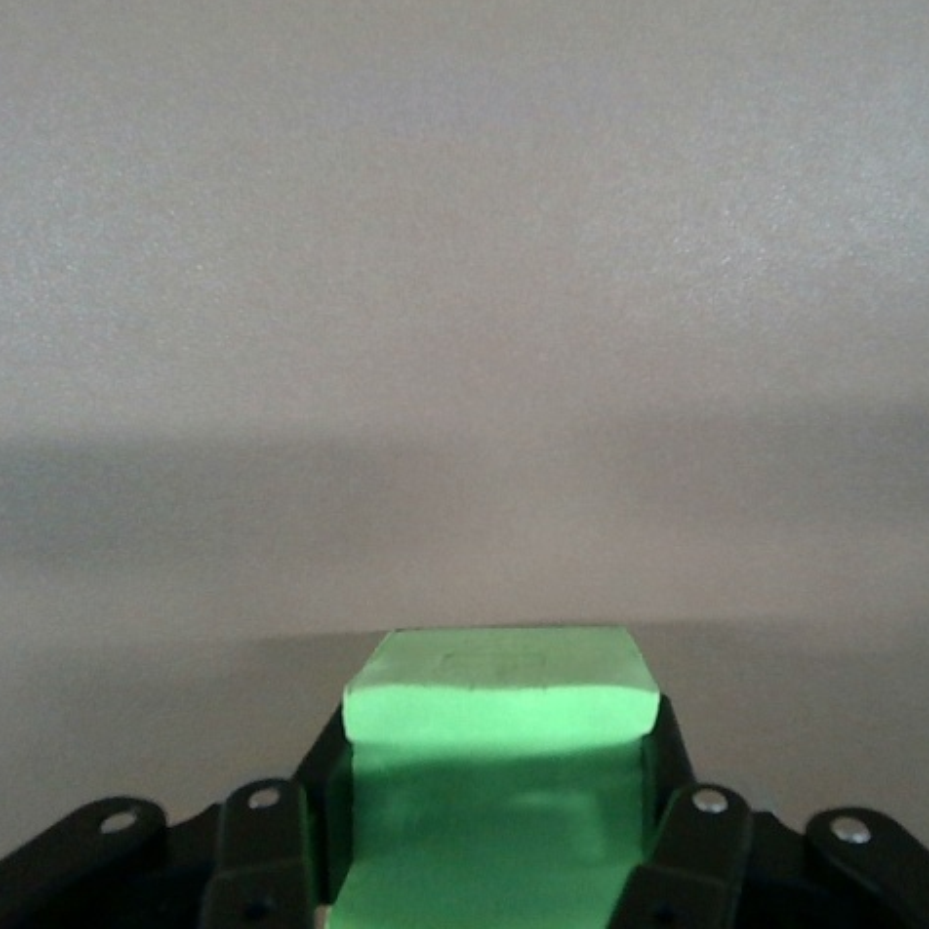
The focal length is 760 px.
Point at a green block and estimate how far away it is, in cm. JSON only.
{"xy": [498, 771], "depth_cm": 12.8}
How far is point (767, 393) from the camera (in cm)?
18.3
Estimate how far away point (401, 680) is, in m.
0.132
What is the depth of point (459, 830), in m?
0.127
